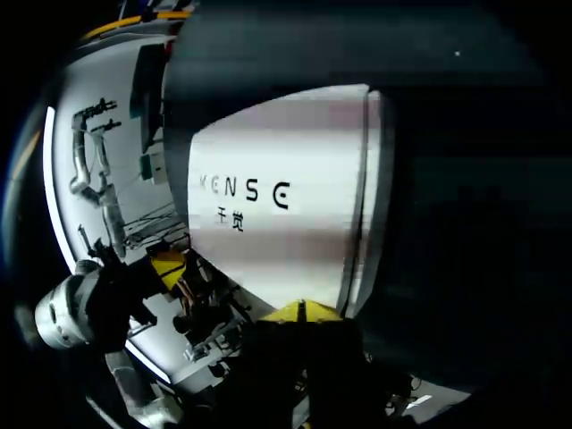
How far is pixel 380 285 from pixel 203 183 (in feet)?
0.623

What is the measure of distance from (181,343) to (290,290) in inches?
178.43

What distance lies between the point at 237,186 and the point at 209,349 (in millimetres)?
4629

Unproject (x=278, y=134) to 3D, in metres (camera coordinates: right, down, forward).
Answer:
(-0.012, -0.056, 0.099)

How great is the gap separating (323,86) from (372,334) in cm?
23.1

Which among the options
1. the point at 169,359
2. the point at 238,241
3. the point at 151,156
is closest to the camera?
the point at 238,241

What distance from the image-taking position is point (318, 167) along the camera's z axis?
8.9cm

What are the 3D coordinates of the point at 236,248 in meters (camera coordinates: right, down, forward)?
(-0.052, 0.015, 0.148)

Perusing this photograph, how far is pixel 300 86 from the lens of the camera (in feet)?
0.393

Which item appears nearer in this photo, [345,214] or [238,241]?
[345,214]

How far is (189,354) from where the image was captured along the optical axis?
231.7 centimetres

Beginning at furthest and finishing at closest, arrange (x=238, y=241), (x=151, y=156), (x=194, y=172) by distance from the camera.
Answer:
(x=151, y=156)
(x=194, y=172)
(x=238, y=241)

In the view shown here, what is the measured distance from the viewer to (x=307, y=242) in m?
0.103

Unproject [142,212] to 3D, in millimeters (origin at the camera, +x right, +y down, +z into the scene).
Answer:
(-2264, -248, 2005)

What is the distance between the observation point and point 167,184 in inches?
88.06

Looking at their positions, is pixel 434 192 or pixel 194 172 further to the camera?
pixel 194 172

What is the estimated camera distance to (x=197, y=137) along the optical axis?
168 mm

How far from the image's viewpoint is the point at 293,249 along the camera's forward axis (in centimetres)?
11.0

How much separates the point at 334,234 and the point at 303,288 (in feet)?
0.137

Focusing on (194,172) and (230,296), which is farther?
(230,296)

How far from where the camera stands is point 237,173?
0.423ft

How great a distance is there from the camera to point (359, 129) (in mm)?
71

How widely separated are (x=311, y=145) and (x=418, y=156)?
6.5cm
